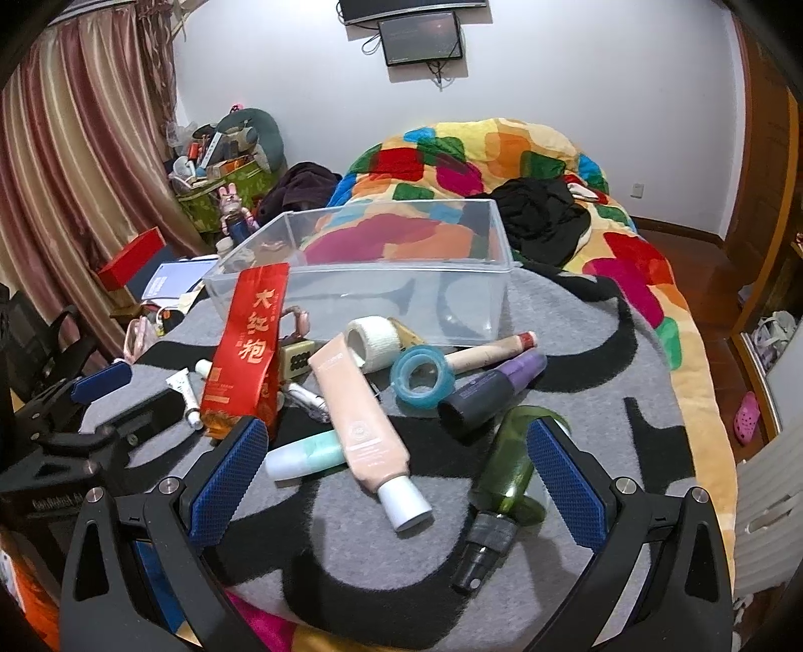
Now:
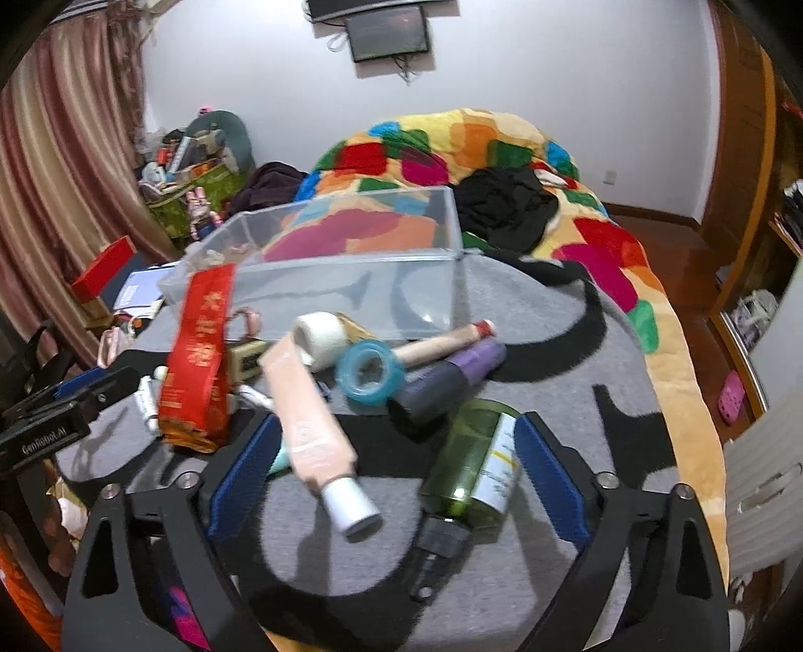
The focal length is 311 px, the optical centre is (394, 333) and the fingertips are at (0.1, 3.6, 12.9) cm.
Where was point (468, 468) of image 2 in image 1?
[518, 469]
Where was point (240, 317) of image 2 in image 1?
[289, 316]
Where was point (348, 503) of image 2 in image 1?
[404, 500]
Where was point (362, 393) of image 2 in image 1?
[414, 396]
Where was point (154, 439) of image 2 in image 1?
[193, 432]
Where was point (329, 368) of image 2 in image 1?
[382, 371]
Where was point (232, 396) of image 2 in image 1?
[281, 393]
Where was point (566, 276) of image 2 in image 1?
[601, 292]
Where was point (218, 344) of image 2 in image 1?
[269, 342]
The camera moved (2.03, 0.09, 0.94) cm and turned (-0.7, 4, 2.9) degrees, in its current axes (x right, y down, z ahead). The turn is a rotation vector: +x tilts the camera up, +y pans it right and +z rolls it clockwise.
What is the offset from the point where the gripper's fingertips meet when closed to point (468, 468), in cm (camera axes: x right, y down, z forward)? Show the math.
In image 1: (518, 469)
Lens distortion: too large to triangulate
Depth ~ 11.5 cm
Right of the camera ~ 3.0 cm
Down from the camera ~ 5.5 cm
Offset = (right, down, depth) - fingertips = (3.0, 5.5, 11.5) - (0.1, 3.6, 12.9) = (2.9, 1.9, -1.4) cm
Between the fingers? maybe
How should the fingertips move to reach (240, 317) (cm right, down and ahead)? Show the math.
In image 1: (289, 316)
Lens distortion: too large to triangulate
Depth ~ 24.2 cm
Right of the camera ~ -13.2 cm
Down from the camera ~ -1.3 cm
Offset = (right, down, depth) - fingertips = (-13.2, -1.3, 24.2) - (0.1, 3.6, 12.9) = (-13.3, -4.9, 11.3) cm
Between the fingers? no
